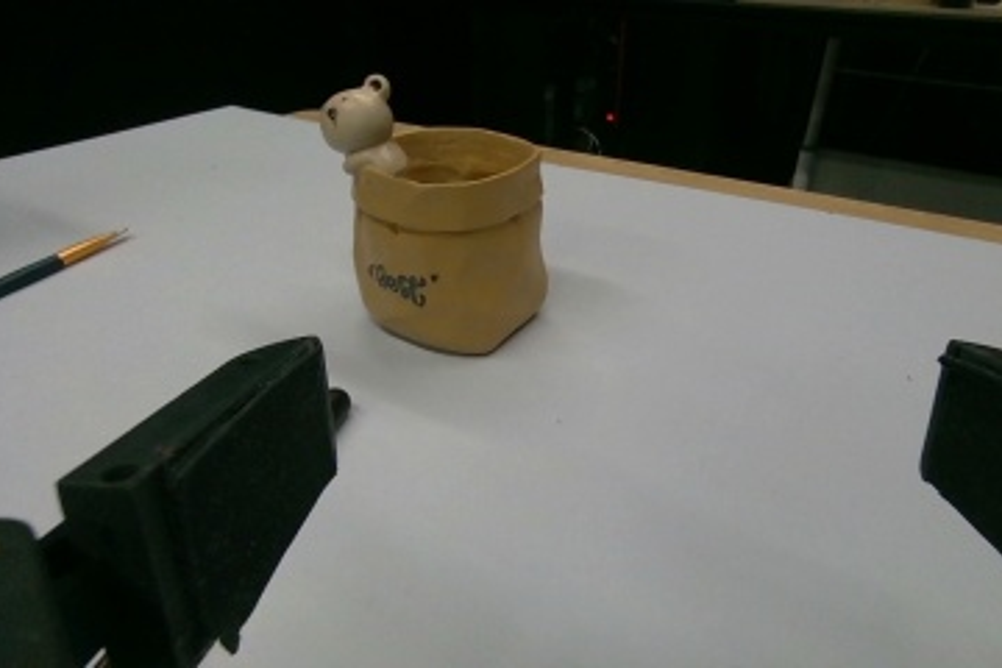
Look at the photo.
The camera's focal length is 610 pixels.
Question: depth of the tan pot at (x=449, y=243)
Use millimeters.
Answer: 228 mm

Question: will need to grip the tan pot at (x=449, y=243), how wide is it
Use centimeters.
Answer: 7.6 cm

